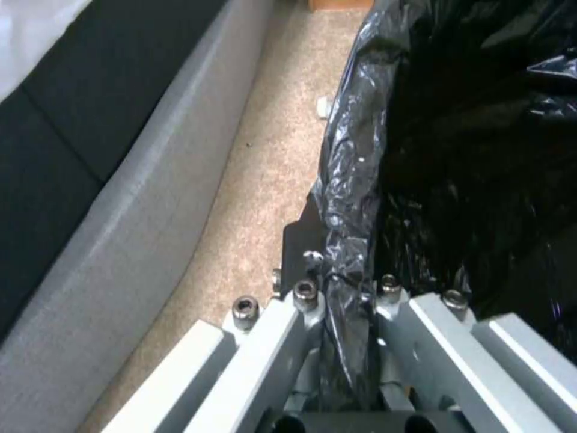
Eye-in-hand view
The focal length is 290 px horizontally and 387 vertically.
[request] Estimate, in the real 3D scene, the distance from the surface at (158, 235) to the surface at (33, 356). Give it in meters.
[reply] 0.181 meters
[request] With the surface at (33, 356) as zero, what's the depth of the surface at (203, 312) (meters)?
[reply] 0.158 meters
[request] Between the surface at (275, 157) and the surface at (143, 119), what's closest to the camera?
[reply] The surface at (143, 119)
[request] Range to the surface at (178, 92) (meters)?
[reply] 0.473 meters
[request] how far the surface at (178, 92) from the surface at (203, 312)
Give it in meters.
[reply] 0.276 meters
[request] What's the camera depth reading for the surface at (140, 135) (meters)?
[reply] 0.429 meters
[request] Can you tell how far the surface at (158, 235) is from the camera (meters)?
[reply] 0.452 meters
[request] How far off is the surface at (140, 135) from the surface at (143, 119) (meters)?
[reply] 0.019 meters
